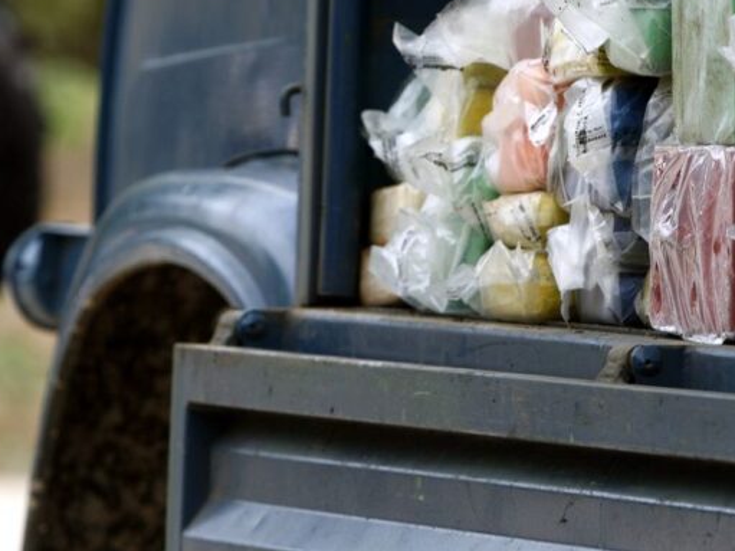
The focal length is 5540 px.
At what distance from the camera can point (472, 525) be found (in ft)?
18.1

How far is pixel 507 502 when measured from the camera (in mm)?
5420

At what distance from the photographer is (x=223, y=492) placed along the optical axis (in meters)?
6.27

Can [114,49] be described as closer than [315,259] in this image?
No

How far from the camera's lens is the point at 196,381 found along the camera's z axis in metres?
6.26

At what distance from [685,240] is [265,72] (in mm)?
2264

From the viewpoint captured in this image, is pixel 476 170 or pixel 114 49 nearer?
pixel 476 170

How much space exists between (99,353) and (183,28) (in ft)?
2.07

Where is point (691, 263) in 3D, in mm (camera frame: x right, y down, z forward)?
(315, -11, 5384)

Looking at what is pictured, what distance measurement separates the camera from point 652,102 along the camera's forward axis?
5687 millimetres

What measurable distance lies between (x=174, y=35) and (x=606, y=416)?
10.7 ft

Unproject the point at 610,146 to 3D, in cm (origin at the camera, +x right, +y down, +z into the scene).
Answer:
(25, -13, 568)

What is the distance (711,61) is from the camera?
5.39m

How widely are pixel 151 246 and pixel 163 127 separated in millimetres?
1054

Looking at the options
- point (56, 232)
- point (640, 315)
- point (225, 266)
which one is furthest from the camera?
point (56, 232)

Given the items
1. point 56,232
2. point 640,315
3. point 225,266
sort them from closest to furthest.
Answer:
point 640,315, point 225,266, point 56,232

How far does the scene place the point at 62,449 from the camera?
790 centimetres

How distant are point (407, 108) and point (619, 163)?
2.46 feet

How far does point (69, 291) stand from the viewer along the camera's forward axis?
786cm

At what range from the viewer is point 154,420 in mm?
7990

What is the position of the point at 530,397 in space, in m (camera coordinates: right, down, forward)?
(0.16, 0.12, 5.29)

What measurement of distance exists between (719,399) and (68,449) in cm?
320

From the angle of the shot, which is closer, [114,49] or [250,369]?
[250,369]
